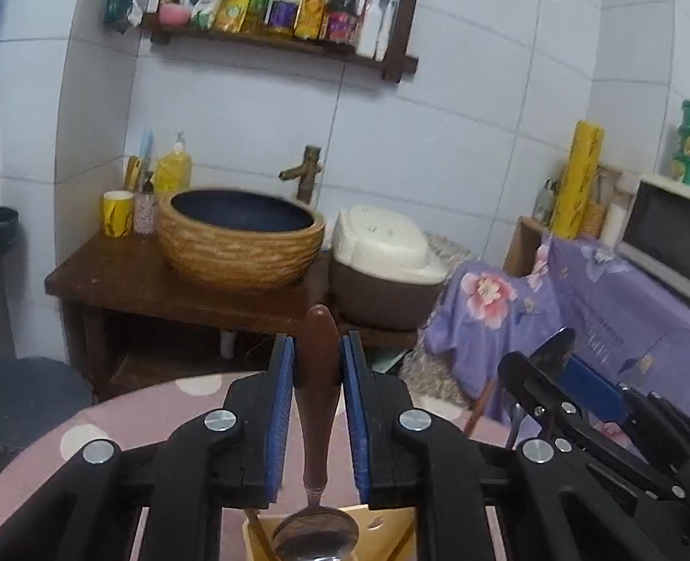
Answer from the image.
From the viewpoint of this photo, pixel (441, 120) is 43.7 inches away.
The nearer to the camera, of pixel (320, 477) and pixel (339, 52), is pixel (320, 477).
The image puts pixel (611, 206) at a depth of 38.8 inches.
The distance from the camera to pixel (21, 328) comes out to 29.6 inches.
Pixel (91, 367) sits 30.5 inches from the camera.
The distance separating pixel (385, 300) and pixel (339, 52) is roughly 25.1 inches.
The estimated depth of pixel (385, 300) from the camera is 30.0 inches.
